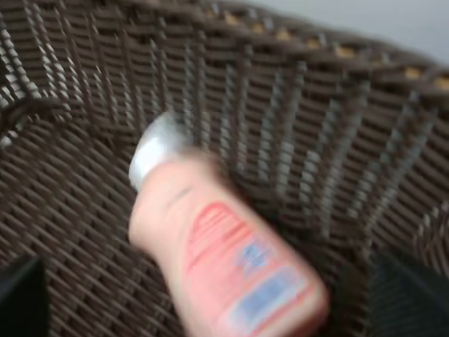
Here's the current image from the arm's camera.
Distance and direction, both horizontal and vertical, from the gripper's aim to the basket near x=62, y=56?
left: 0.08 m, then up: 0.02 m

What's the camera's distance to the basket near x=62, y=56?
approximately 0.27 m

